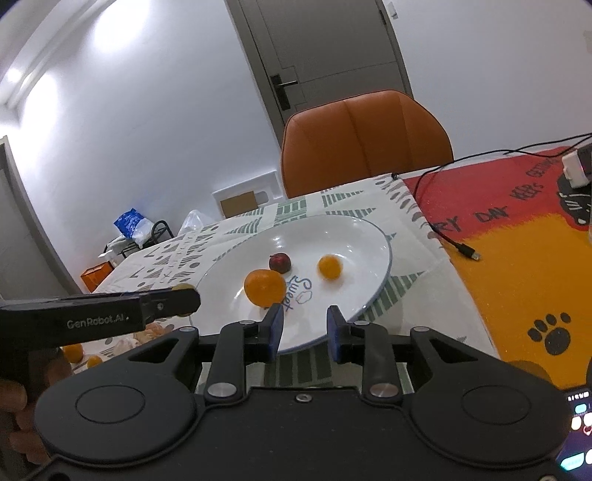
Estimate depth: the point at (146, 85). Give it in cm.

143.9

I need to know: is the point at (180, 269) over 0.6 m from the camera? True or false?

false

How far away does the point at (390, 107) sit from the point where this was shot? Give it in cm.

70.1

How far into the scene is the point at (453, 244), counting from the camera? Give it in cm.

27.3

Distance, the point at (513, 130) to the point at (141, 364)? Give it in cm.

106.0

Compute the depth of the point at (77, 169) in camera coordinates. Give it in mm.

1706

